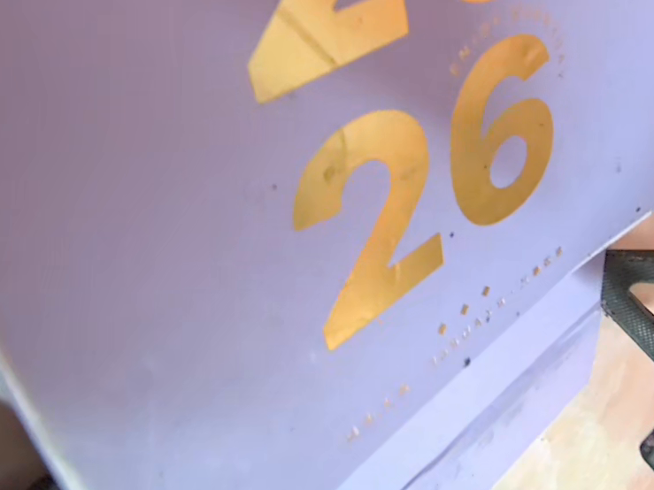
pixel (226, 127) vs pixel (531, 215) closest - Pixel (226, 127)
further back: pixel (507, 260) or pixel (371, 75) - Pixel (507, 260)
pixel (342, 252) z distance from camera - 117 millimeters
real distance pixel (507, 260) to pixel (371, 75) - 72 millimeters
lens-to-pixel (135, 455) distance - 107 millimeters
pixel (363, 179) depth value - 112 millimeters
